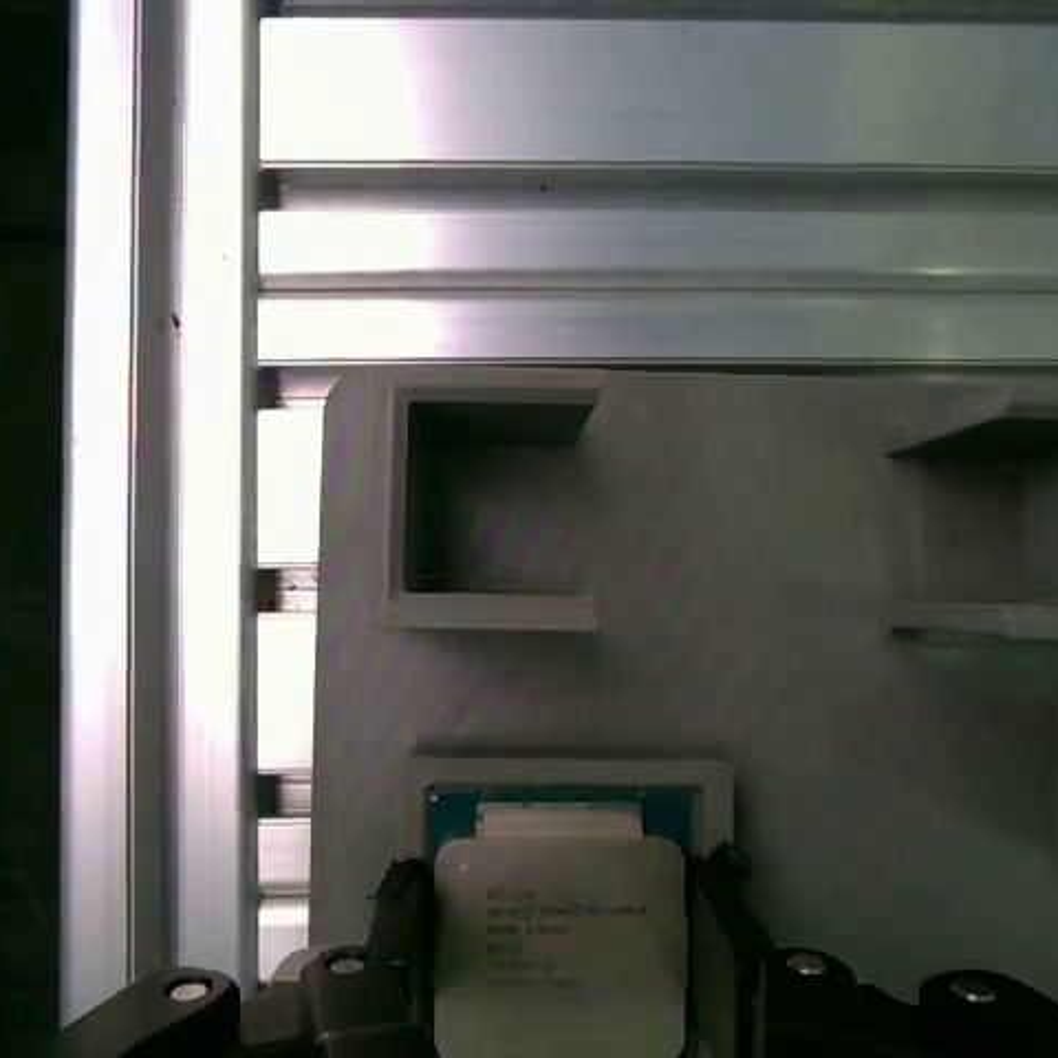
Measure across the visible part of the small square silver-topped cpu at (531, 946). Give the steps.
Physical size ≈ 4.1 cm
Endpoints: (439, 946), (686, 946)
Size in pixels = 686 - 439 = 247 px
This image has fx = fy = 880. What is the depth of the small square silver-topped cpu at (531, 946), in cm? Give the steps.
Depth = focal length × physical size / size in pixels = 880 × 4.1 / 247 = 14.6 cm
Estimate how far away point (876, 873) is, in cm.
16.5
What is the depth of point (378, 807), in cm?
16.4
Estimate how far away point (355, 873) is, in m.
0.163
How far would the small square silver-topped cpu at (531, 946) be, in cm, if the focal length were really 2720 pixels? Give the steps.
Depth = focal length × physical size / size in pixels = 2720 × 4.1 / 247 = 45.1 cm
